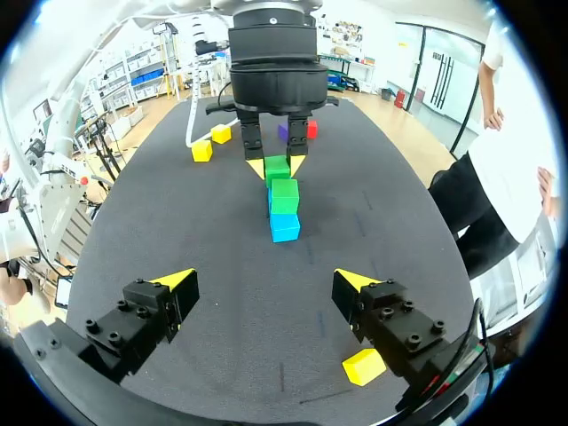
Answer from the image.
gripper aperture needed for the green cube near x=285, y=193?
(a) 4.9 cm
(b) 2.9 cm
b

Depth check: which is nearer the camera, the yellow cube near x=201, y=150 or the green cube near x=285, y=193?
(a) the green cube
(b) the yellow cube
a

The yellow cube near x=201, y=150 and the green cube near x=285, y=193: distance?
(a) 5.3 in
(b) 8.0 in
b

